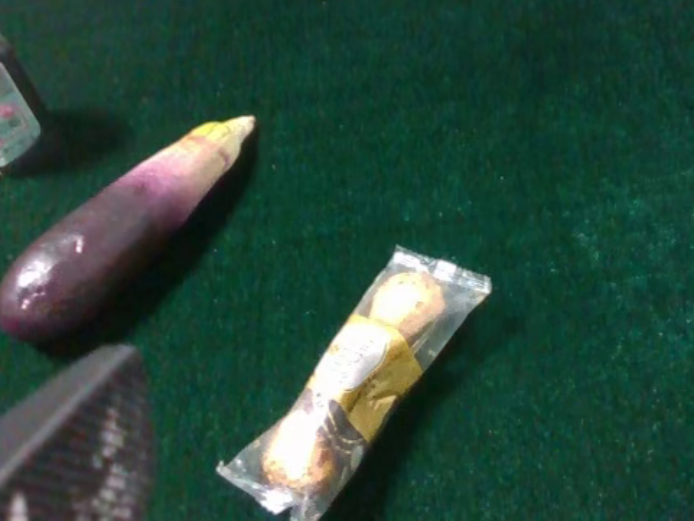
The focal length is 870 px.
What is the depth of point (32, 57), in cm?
59.8
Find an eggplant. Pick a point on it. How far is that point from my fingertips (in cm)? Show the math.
Where the fingertips would meet: at (485, 403), depth ≈ 12.0 cm
Eggplant: at (55, 289), depth ≈ 42.1 cm
Forward = object depth - fingertip depth = 42.1 - 12.0 = 30.1 cm
Right of the fingertips ≈ -19.5 cm
Down from the fingertips ≈ 2.2 cm
Distance = √(forward² + right² + down²) = √(30.1² + (-19.5)² + 2.2²) = 35.9 cm
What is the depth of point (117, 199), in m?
0.452
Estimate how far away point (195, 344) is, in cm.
43.6
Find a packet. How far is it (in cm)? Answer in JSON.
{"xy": [299, 463], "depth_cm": 35.7}
